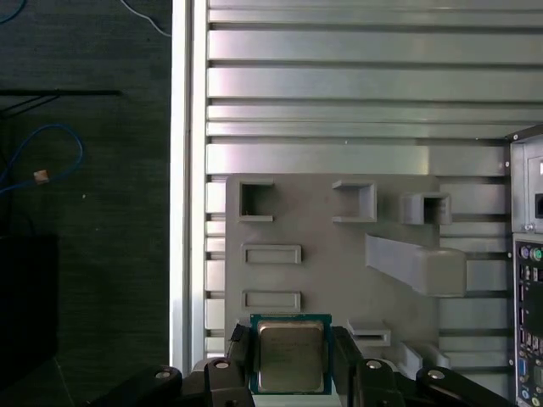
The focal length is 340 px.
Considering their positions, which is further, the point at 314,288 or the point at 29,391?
the point at 29,391

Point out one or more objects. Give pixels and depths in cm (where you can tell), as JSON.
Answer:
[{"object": "blue cable", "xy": [81, 151]}, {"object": "slatted table", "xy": [339, 85], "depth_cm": 34.8}, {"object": "grey fixture plate", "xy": [339, 281], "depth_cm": 33.8}, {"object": "dark floor", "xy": [86, 281], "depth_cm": 118.0}]

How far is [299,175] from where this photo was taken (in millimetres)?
340

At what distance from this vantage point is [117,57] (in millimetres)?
1204

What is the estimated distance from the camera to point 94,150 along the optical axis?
3.927ft

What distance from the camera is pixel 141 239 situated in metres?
1.189

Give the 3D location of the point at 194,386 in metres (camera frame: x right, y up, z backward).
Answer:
(-0.024, -0.055, -0.103)

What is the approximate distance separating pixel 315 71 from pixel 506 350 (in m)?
0.353

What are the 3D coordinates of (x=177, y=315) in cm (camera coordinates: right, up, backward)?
(-9.6, -11.1, -34.2)

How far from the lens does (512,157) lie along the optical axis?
341 mm

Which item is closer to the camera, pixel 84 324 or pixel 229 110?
pixel 229 110

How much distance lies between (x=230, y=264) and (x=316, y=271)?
87 millimetres

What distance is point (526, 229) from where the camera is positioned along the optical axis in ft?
1.092

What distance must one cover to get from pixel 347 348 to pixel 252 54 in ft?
1.017

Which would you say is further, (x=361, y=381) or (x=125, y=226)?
(x=125, y=226)

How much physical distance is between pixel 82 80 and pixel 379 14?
1198 mm

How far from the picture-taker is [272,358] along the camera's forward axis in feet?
0.472

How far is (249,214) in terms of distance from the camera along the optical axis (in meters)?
0.336
